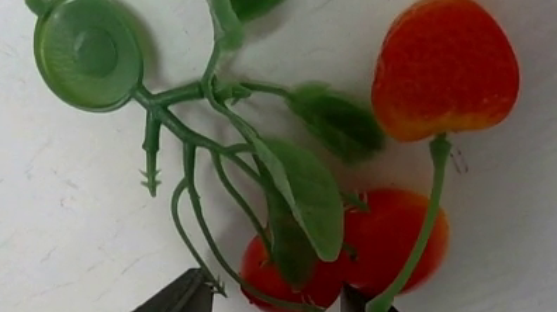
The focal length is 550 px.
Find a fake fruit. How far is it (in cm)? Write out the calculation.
Location: (442, 68)
Edge pixels: (374, 76), (514, 52)
Apparent size = √((514 - 374)² + (76 - 52)²) = 142 px
Real size ≈ 2.2 cm
Depth = focal length × real size / apparent size = 550 × 2.2 / 142 = 8.5 cm
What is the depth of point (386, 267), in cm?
12.5
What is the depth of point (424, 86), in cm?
8.9
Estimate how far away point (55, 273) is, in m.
0.169
